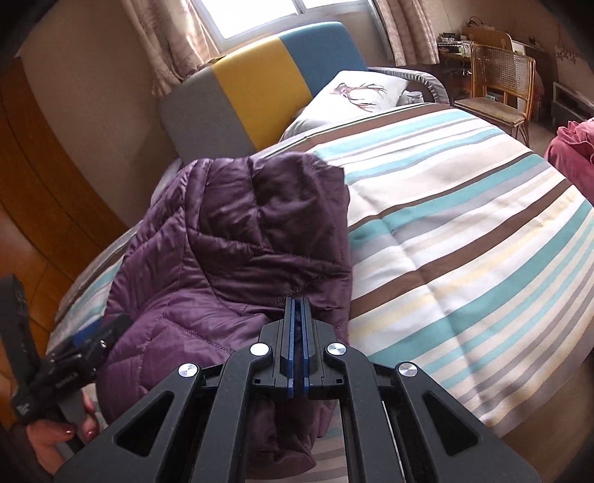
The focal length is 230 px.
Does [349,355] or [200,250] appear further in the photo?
[200,250]

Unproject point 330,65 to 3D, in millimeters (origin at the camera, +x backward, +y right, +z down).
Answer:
(-876, 167, -911)

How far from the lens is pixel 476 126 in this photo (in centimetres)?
27.5

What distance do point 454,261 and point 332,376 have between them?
6.14 inches

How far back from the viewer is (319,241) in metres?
0.138

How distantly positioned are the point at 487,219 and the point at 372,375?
0.680 feet

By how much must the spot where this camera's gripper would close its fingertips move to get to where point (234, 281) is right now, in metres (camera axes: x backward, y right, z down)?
(-0.008, -0.040, -0.015)

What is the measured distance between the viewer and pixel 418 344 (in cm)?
13.1

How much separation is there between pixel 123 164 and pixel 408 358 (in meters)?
1.801

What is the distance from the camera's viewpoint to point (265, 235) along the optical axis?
0.146 meters

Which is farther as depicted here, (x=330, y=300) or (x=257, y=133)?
(x=257, y=133)

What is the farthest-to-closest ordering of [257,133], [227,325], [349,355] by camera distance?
[257,133]
[227,325]
[349,355]

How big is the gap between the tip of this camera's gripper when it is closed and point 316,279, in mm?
20

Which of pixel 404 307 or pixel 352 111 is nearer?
pixel 404 307

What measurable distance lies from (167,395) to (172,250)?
0.399 feet

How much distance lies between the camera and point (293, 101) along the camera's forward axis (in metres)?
0.955

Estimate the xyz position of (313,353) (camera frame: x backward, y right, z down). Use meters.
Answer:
(-0.075, 0.006, 0.038)

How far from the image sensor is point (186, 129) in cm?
93.9

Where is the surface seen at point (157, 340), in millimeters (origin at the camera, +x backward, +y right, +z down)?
(-107, -81, 54)

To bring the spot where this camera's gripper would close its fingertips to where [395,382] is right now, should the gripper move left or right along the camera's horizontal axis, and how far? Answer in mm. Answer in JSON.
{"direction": "right", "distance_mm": 31}

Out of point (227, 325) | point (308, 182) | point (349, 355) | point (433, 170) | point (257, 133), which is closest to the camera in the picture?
point (349, 355)

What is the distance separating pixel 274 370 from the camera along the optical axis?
70 mm

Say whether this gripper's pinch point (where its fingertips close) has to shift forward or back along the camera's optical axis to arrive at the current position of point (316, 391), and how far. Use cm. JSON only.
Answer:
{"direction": "back", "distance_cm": 6.6}

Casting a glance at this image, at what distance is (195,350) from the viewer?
9.7 cm

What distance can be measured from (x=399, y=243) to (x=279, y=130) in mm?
1022

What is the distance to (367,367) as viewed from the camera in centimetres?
6.5

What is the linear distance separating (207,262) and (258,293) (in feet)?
0.147
